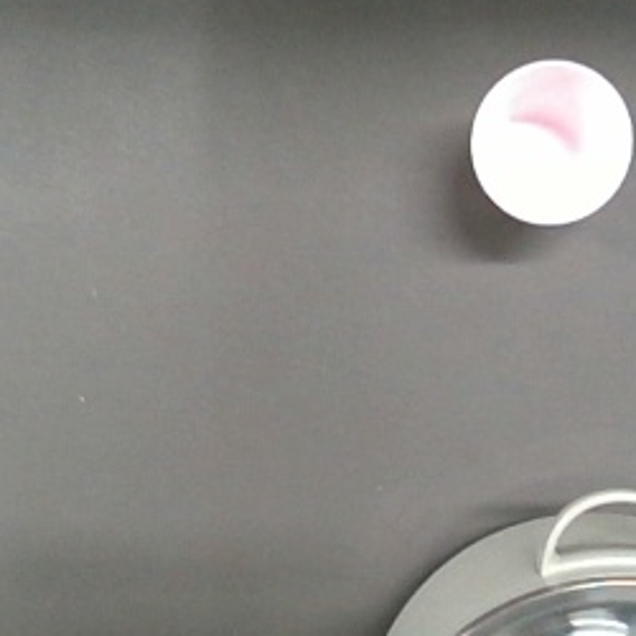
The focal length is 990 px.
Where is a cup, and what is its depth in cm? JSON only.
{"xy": [548, 141], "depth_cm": 51.9}
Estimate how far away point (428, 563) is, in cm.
57.1
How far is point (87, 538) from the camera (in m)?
0.58
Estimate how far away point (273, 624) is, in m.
0.58
